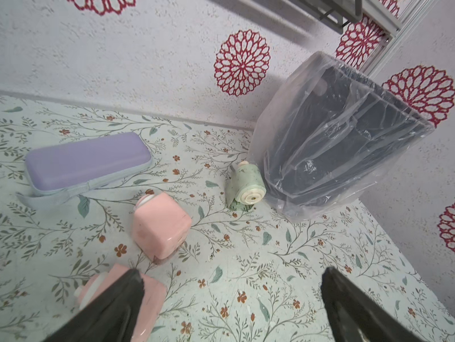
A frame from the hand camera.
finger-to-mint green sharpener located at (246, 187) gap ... 26.1cm
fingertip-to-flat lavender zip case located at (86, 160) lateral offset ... left by 23.2cm
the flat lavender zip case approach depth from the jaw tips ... 20.6cm
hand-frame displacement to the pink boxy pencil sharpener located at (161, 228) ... left by 9.5cm, down by 8.3cm and forward by 12.1cm
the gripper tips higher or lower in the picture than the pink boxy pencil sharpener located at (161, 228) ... lower
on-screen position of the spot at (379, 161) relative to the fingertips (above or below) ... above
